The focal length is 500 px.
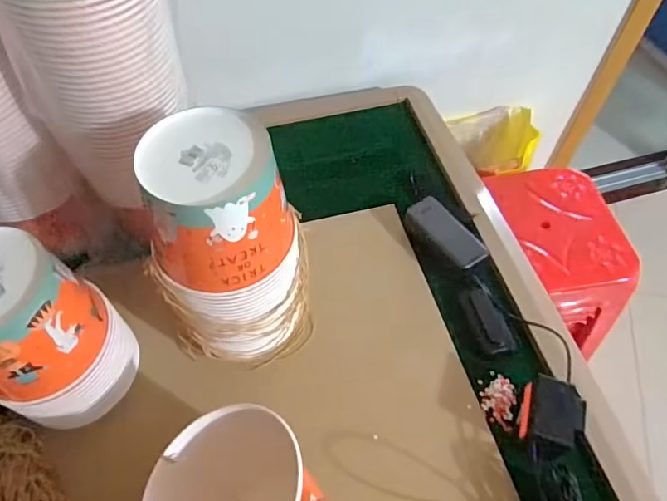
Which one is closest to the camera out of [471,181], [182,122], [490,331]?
[182,122]

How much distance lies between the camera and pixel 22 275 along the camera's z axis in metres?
0.490

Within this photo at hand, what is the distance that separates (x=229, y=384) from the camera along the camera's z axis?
26.65 inches

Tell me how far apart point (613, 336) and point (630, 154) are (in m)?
1.257

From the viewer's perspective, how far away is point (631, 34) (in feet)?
3.881

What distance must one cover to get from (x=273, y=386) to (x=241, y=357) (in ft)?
0.192

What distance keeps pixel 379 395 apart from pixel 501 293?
237 millimetres

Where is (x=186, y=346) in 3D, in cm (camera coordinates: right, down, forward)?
(-20.6, 13.2, 69.3)

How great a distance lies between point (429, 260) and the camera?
781 mm

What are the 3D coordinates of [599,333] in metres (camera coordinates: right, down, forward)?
(0.550, 0.171, 1.086)

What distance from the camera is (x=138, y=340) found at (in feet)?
2.248

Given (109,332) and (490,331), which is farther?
(490,331)

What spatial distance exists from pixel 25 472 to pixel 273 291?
0.362 meters

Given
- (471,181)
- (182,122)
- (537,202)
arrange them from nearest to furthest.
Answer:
(182,122)
(471,181)
(537,202)

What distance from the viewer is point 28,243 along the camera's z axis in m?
0.505

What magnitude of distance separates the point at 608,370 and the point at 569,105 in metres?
0.723

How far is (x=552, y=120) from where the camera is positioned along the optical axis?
134.2cm

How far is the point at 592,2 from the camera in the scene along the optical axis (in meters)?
1.110

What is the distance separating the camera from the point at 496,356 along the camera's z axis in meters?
0.701

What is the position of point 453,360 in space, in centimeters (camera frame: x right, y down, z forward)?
(15.9, 14.6, 69.1)

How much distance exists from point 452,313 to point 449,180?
0.245 metres

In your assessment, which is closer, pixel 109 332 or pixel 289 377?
pixel 109 332

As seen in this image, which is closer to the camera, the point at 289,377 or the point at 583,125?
the point at 289,377
